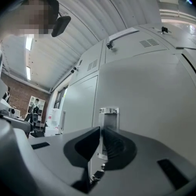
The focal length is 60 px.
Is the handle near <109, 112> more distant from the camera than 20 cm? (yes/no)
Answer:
no
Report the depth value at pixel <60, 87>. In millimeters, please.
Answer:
Roughly 2834 mm from the viewpoint.
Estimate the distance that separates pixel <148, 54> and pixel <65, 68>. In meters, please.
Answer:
Best guess: 2.641 m.
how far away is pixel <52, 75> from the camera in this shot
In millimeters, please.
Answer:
The depth is 2337 mm.
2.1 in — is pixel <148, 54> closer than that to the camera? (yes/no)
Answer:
no
